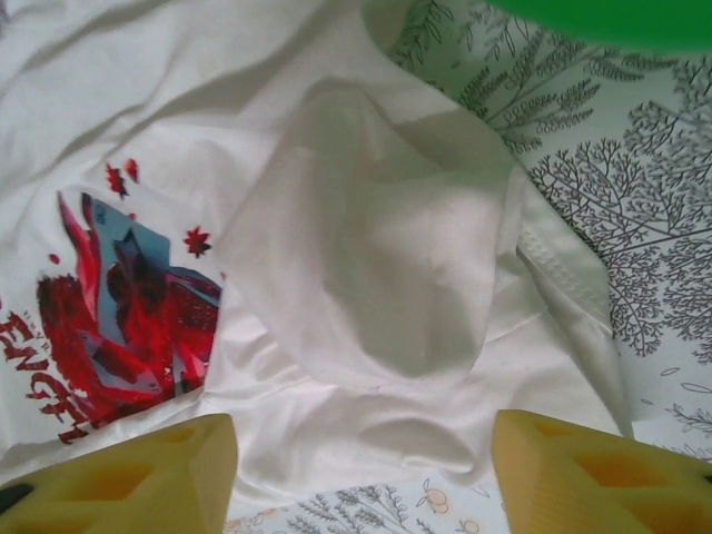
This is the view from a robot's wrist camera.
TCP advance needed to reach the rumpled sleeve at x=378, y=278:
5.4 cm
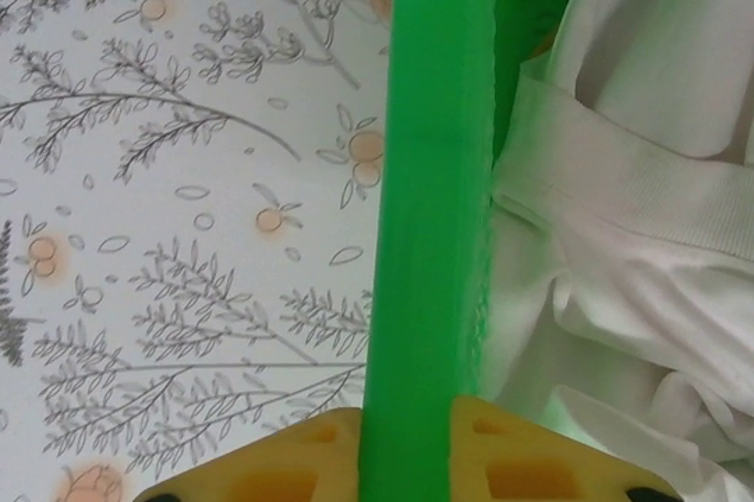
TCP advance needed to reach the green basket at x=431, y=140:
2.3 cm
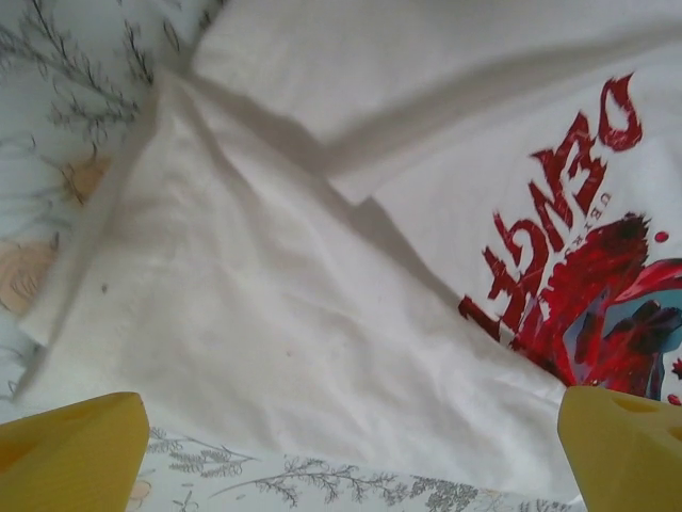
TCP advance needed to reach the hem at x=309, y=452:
8.1 cm
